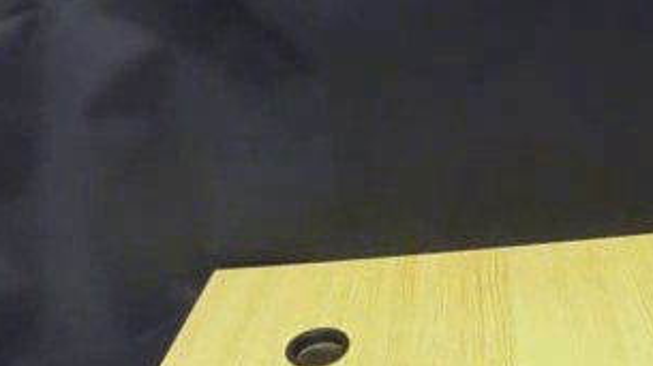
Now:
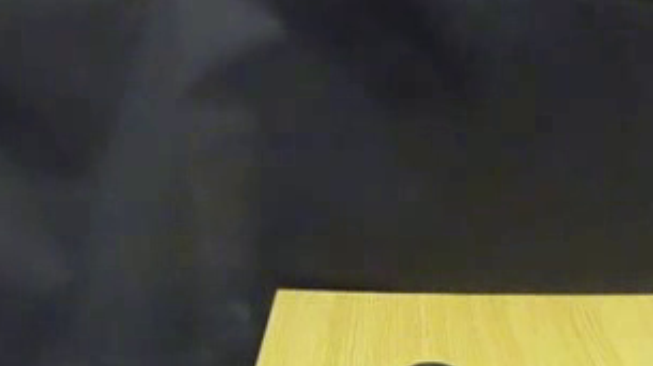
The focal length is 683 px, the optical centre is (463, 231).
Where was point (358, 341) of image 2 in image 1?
[268, 313]
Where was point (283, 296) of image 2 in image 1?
[217, 276]
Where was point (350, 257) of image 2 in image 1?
[276, 232]
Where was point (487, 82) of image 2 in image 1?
[325, 57]
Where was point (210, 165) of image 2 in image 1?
[123, 169]
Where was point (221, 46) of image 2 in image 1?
[110, 65]
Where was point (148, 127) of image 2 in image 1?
[65, 145]
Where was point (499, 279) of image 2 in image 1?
[407, 241]
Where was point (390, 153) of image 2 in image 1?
[264, 136]
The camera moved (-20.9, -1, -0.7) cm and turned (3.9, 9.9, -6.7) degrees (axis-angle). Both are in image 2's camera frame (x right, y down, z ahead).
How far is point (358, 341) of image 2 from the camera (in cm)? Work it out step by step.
Match in image 1: (268, 313)
Lens distortion: too large to triangulate
Depth: about 58.6 cm
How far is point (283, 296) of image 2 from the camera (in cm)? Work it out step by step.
Match in image 1: (217, 276)
Lens distortion: too large to triangulate
Depth: about 63.7 cm
